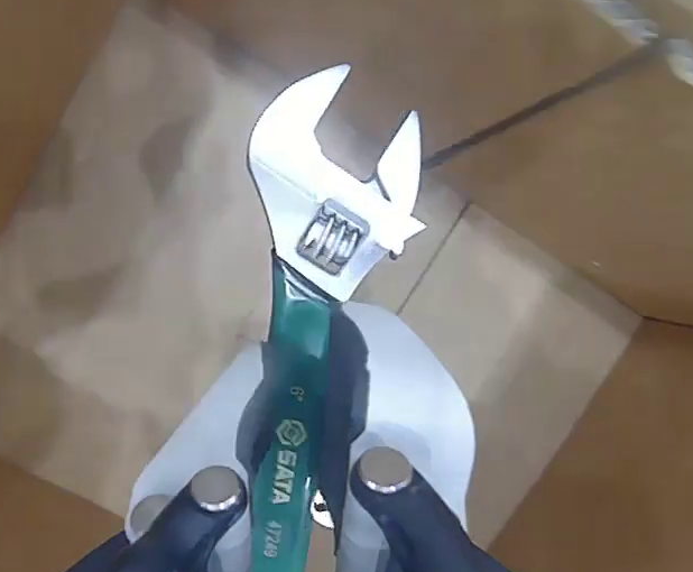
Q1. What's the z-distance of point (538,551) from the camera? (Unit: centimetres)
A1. 25.7 centimetres.

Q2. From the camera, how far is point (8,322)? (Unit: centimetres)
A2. 24.0 centimetres.

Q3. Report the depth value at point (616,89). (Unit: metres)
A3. 0.135 metres.

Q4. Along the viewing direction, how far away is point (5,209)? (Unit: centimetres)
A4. 22.8 centimetres.

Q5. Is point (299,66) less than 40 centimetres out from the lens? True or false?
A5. True.

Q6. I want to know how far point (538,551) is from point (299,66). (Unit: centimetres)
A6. 25.0 centimetres.

